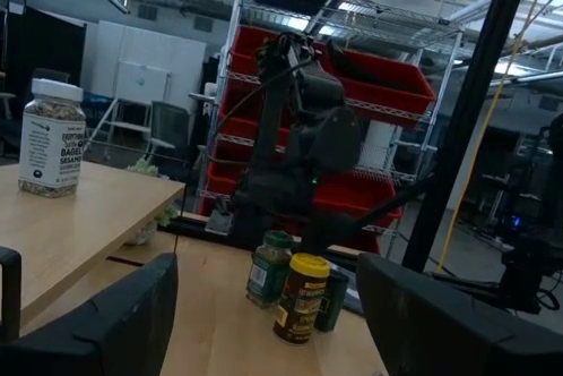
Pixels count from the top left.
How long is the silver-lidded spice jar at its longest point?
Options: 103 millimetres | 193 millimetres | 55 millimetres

103 millimetres

